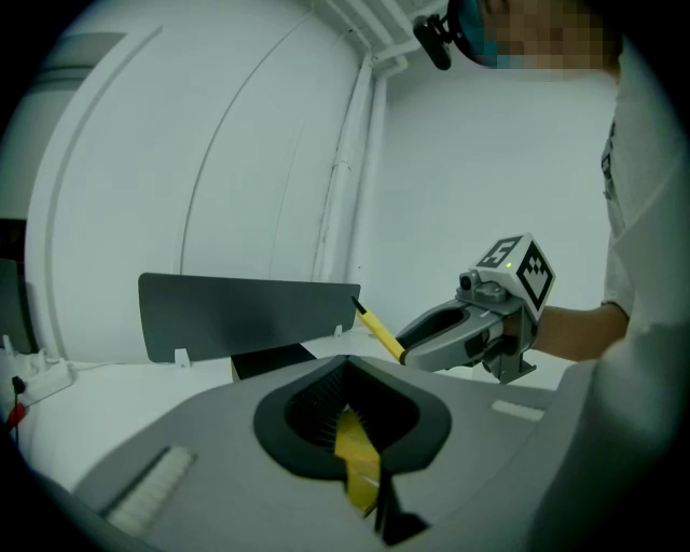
The photo places point [264, 220] at a depth of 535mm.
The photo places point [449, 231] at a depth of 744mm.
The photo places point [306, 207] at a depth of 652mm.
The photo places point [487, 263] at a depth of 155mm.
The photo places point [234, 183] at a depth of 431mm.
The photo places point [260, 179] at a depth of 490mm.
In the real scene, point [487, 263] and point [264, 220] are separated by 623mm, point to point.
Point [318, 193] sits 682mm from the camera.
